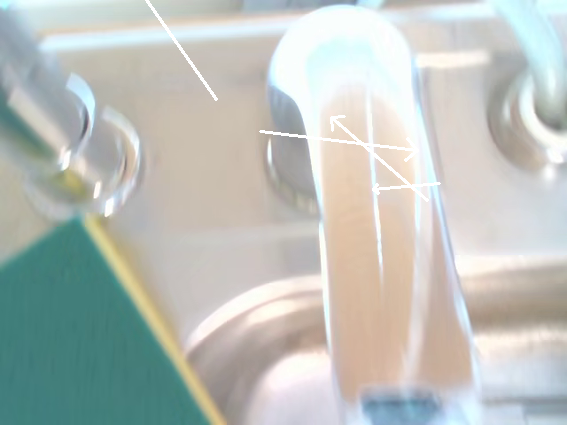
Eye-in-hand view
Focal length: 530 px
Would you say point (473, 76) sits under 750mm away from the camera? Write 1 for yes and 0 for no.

1

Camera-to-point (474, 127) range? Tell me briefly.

The depth is 298mm.

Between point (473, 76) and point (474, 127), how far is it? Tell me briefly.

They're about 30mm apart.

